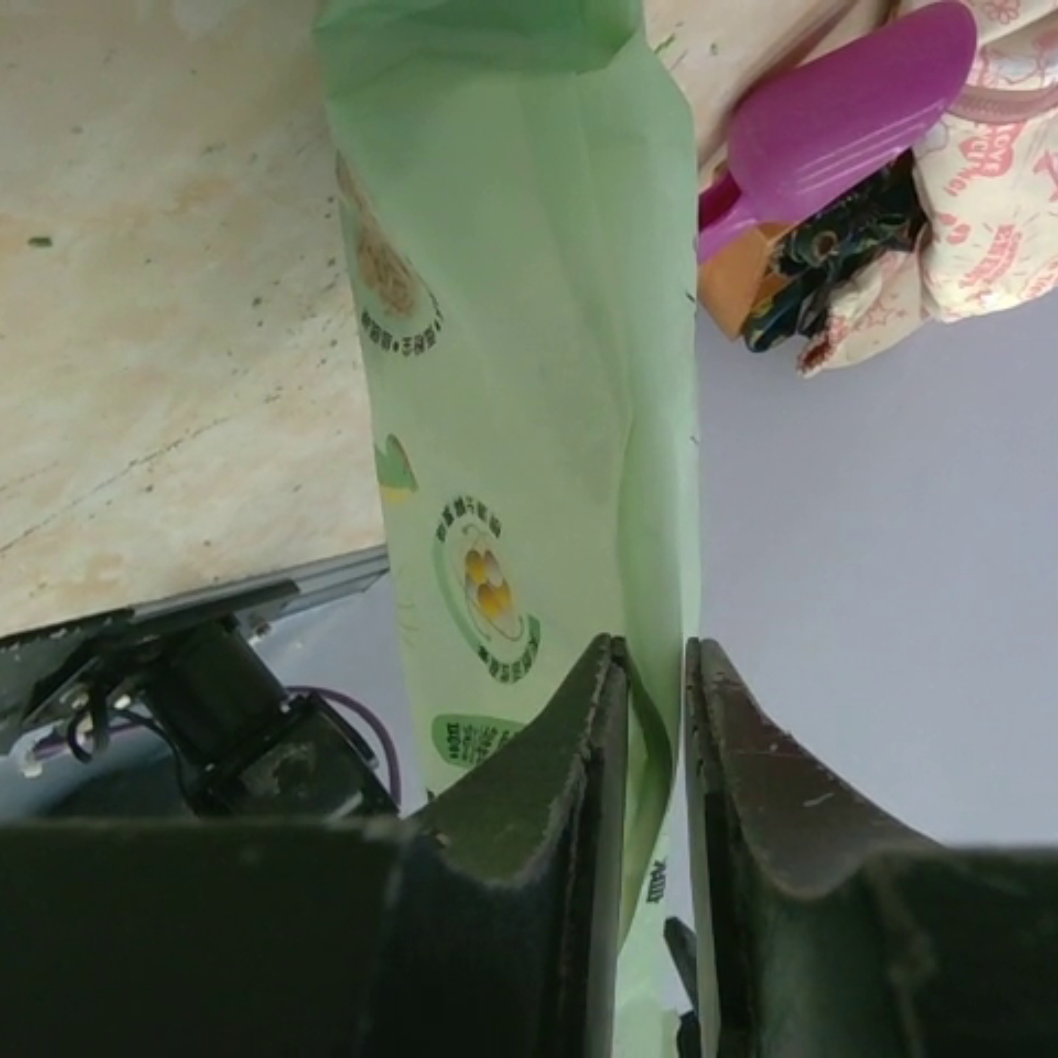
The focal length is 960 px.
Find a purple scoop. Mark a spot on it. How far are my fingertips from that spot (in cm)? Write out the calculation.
Where the fingertips would meet: pixel (656, 653), depth ≈ 14.9 cm
Purple scoop: pixel (832, 120), depth ≈ 40.6 cm
Forward = object depth − fingertip depth = 40.6 − 14.9 = 25.7 cm
Right of the fingertips ≈ 7.5 cm
Down from the fingertips ≈ -19.4 cm
Distance = √(forward² + right² + down²) = √(25.7² + 7.5² + (-19.4)²) = 33.1 cm
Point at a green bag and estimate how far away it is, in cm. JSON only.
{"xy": [508, 109], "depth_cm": 14.4}
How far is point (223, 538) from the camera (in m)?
0.457
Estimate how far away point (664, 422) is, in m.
0.136
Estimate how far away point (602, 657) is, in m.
0.129
